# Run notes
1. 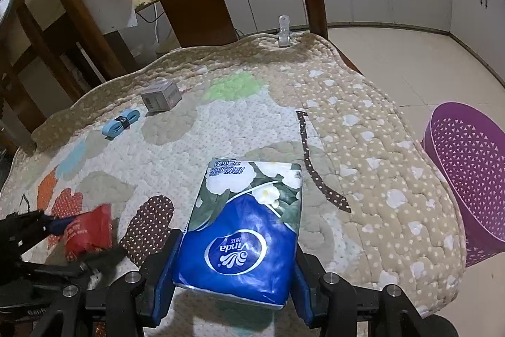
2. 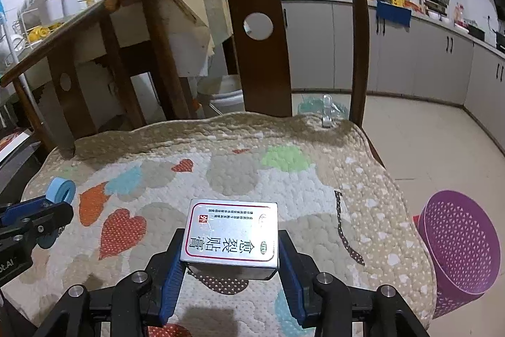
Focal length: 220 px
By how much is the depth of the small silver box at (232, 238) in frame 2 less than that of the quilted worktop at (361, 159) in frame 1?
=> 65 mm
